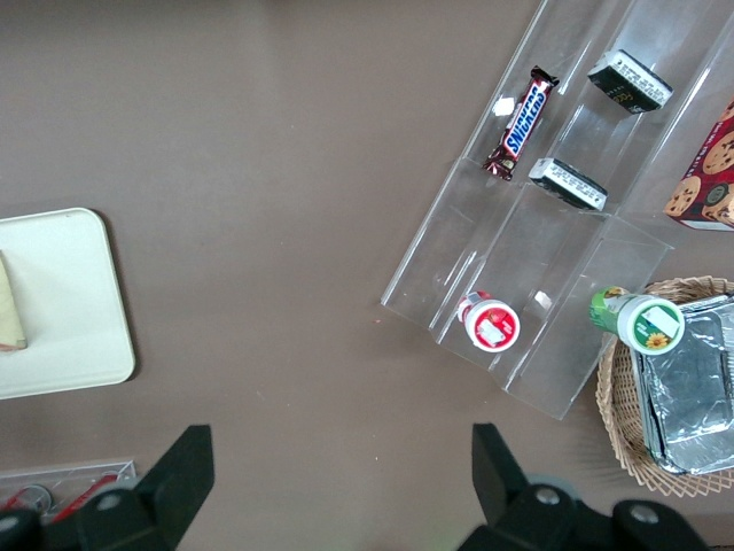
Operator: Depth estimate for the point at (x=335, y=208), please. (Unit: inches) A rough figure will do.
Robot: 24 in
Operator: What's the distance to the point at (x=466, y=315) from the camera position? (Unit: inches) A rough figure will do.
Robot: 18 in
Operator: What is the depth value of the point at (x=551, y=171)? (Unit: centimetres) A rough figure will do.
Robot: 47 cm
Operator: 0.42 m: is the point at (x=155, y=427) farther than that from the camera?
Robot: Yes
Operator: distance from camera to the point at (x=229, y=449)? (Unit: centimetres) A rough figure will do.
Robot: 66 cm
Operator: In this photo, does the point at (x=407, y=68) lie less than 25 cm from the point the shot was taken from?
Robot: No
